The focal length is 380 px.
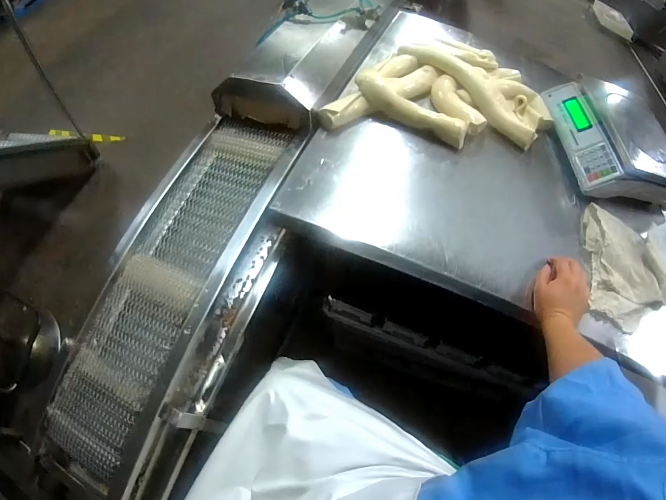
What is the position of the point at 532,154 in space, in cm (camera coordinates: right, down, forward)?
(40.5, -20.3, 69.0)

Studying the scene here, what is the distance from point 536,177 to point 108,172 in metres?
1.798

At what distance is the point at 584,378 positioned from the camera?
29.2 centimetres

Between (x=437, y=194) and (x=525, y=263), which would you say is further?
(x=437, y=194)

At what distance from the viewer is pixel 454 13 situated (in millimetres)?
2065

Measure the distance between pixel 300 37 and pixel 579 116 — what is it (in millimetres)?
606

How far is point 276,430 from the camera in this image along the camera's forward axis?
55.5 centimetres

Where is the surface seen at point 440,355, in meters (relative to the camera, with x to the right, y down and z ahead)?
(0.212, 0.201, 0.706)

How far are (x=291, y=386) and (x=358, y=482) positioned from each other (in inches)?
8.78

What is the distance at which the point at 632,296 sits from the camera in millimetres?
540

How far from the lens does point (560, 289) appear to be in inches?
19.42

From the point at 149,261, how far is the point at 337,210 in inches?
12.47

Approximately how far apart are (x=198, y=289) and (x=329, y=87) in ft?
1.458

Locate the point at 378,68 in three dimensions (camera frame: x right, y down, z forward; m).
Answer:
(0.095, -0.371, 0.714)

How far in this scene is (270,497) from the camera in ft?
1.611

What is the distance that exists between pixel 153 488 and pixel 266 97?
0.708 m

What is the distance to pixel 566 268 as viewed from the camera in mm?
523

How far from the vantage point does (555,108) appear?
0.713 metres

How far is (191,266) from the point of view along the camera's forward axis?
56.1 cm
